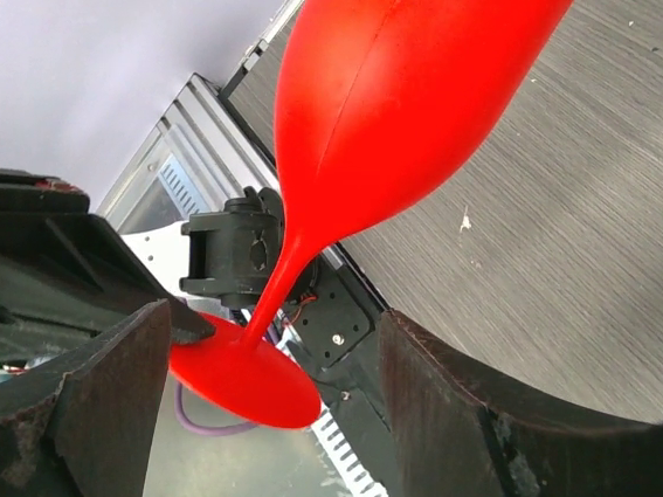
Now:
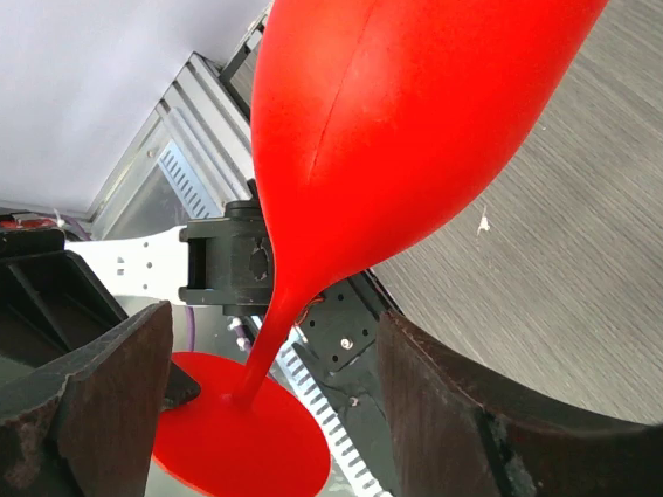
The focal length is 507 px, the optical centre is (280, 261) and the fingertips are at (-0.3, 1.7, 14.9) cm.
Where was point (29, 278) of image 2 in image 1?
[63, 231]
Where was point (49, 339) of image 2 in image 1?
[84, 282]
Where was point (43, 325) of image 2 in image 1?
[78, 271]
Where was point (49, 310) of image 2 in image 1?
[83, 258]
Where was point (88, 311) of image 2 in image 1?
[111, 266]
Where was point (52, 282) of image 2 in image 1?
[80, 239]
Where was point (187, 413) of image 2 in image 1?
[201, 349]
